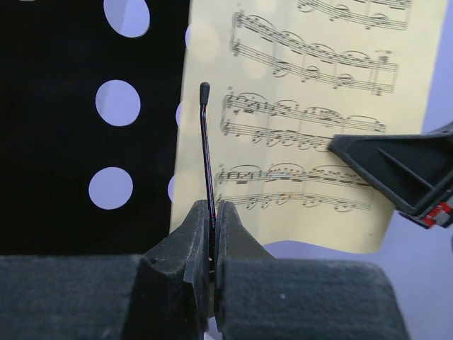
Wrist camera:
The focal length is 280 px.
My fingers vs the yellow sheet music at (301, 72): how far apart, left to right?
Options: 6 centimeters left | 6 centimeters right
6 centimeters right
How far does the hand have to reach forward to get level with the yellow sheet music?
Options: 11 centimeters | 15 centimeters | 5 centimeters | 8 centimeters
11 centimeters
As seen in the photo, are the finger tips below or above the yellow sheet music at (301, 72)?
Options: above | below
below
